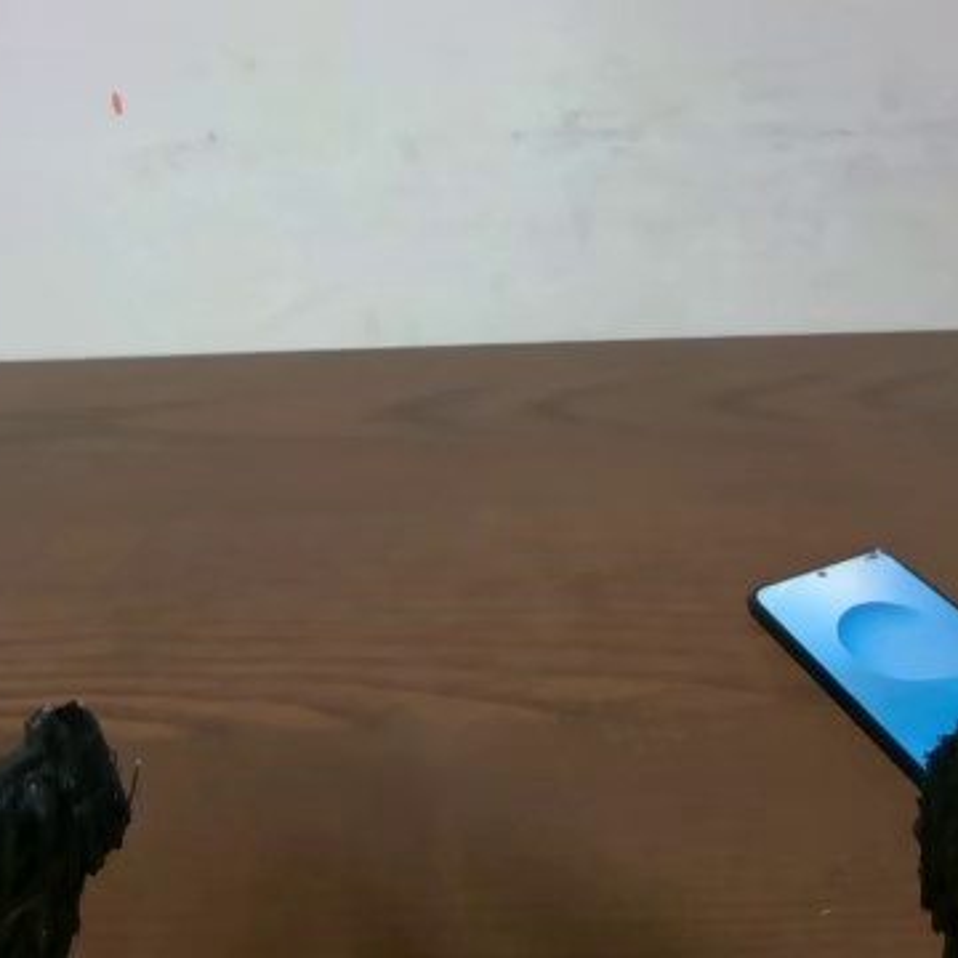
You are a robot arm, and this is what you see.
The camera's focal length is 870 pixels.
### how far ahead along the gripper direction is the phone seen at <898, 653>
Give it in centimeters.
20.0 cm along the approach axis.

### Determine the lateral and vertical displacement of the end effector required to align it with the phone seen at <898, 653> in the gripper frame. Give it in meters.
The gripper should go 0.147 m right and 0.135 m down.

